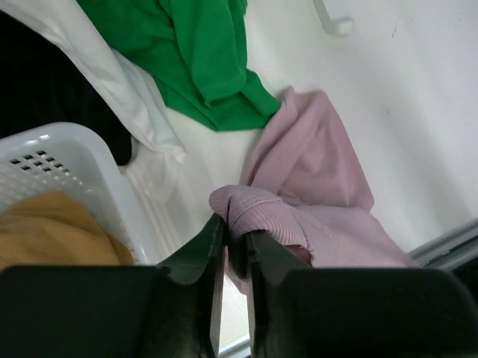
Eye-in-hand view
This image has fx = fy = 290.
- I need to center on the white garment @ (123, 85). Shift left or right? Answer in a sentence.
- With respect to the fingers, the white garment @ (123, 85) is located on the left.
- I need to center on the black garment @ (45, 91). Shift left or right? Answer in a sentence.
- With respect to the fingers, the black garment @ (45, 91) is located on the left.
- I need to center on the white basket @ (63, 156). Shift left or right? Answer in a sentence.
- With respect to the fingers, the white basket @ (63, 156) is located on the left.
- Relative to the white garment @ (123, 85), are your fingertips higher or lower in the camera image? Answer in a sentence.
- The fingertips are lower in the camera image.
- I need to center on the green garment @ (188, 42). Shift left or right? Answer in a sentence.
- With respect to the fingers, the green garment @ (188, 42) is located on the left.
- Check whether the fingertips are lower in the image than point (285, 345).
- No.
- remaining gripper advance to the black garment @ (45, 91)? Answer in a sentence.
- In the gripper's forward direction, the gap from the tips to the black garment @ (45, 91) measures 16.2 centimeters.
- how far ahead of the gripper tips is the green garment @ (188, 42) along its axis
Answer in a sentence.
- Along the tool axis, the green garment @ (188, 42) sits beyond the tool tip by 24.8 centimeters.
